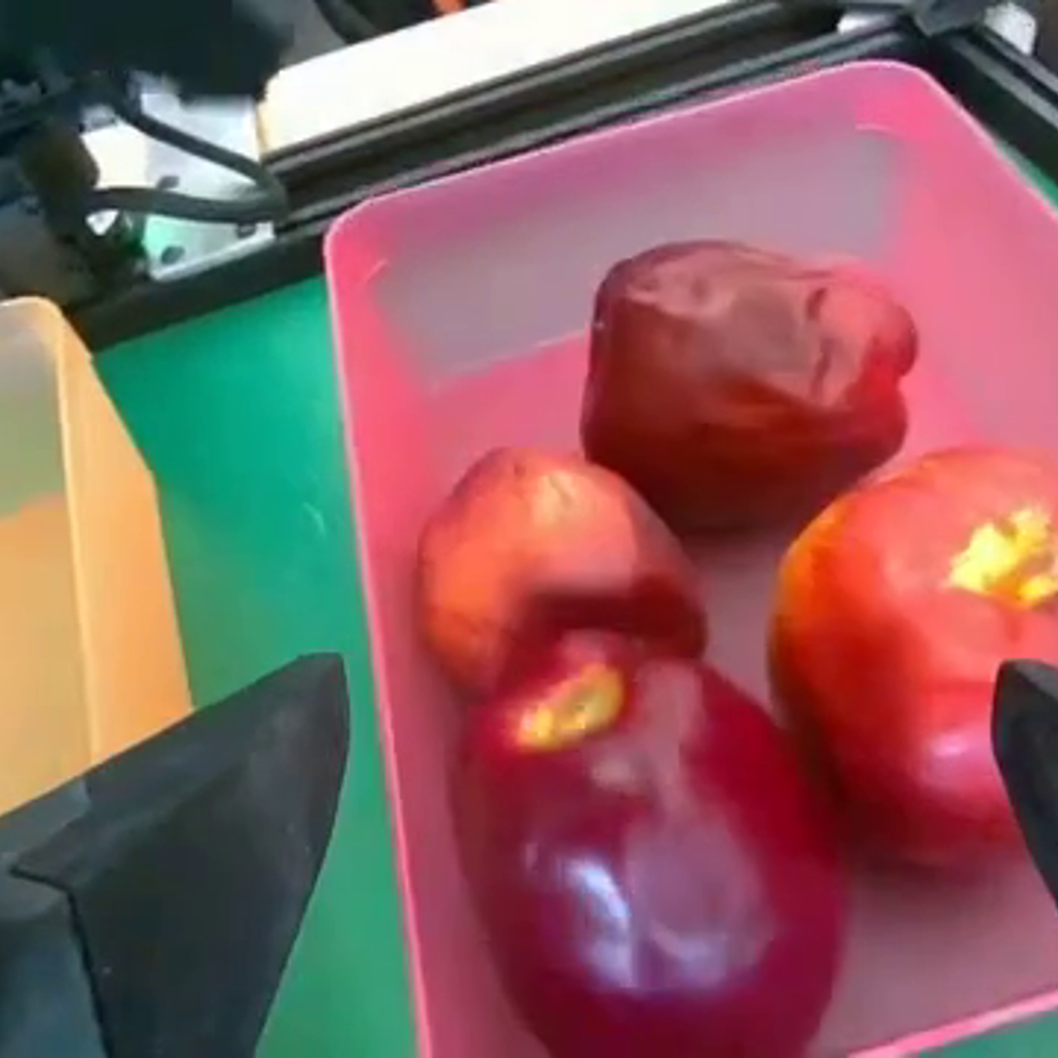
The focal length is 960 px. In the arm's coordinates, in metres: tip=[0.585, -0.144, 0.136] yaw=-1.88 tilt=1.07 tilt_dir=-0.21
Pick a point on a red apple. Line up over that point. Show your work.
Red apple: pixel (639, 809)
Spot straight below the gripper: (717, 856)
Offset right in the picture ≈ -0.012 m
Offset up in the picture ≈ 0.007 m
Picture right, in the arm's axes = (cos(yaw), sin(yaw)) = (cos(-1.88), sin(-1.88)) = (-0.304, -0.953)
Picture up, in the arm's axes = (-sin(yaw), cos(yaw)) = (0.953, -0.304)
Move = offset right × picture right + offset up × picture up = -0.012 × (-0.304, -0.953) + 0.007 × (0.953, -0.304) = (0.010, 0.009) m
New position = tip + move = (0.585, -0.144) + (0.010, 0.009) = (0.595, -0.135) m
Length of the move = √(0.010² + 0.009²) = 0.013 m
Lined up before the move (within 0.02 m)? 0.013 < 0.02, so yes
